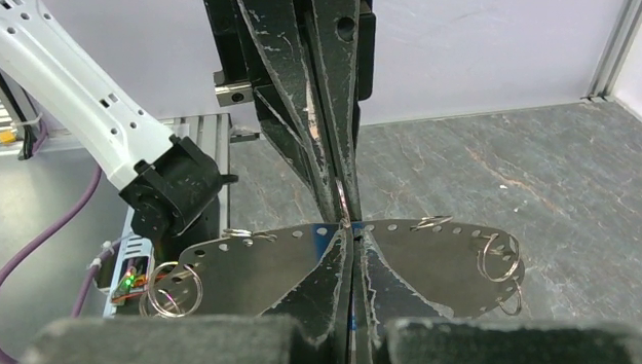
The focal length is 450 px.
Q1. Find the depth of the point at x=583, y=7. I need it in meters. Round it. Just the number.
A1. 0.74

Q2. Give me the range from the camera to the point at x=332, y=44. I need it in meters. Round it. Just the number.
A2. 0.17

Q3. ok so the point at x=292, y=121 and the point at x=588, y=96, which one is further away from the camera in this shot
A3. point at x=588, y=96

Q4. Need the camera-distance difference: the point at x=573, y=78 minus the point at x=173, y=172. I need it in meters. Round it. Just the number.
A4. 0.39

